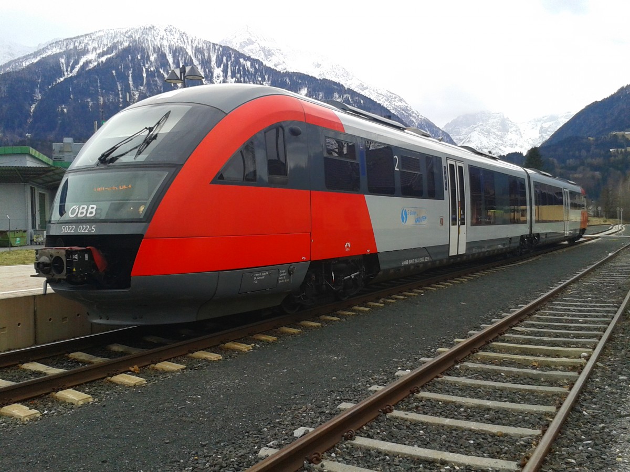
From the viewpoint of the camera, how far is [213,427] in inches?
152

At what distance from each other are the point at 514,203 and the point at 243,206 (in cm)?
1286

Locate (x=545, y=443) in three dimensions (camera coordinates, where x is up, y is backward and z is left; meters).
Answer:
(-1.31, -3.34, -1.45)

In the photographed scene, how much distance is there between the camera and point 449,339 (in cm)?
667

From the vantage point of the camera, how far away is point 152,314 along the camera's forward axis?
5.89m

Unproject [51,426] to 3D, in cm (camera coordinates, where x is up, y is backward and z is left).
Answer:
(-140, -387, 193)

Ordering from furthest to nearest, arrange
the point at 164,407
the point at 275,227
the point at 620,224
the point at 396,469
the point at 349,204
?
the point at 620,224 > the point at 349,204 > the point at 275,227 > the point at 164,407 > the point at 396,469

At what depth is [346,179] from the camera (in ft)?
26.8

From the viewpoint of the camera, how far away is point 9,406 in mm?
4148

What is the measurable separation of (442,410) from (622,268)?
13.8 m

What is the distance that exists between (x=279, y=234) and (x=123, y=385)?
2.71m

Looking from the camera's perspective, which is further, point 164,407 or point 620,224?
point 620,224

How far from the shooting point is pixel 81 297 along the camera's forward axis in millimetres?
5828

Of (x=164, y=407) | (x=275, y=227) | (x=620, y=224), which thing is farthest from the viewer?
(x=620, y=224)

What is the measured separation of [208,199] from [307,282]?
246 cm

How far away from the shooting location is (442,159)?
11.7m

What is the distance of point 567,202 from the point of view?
81.7ft

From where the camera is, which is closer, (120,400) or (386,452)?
(386,452)

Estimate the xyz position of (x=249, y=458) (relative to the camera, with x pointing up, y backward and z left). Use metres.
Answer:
(-1.40, -3.33, 0.41)

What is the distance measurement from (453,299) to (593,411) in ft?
18.4

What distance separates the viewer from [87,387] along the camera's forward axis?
4.71 metres

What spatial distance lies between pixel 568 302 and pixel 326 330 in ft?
16.5

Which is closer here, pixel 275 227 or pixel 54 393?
pixel 54 393
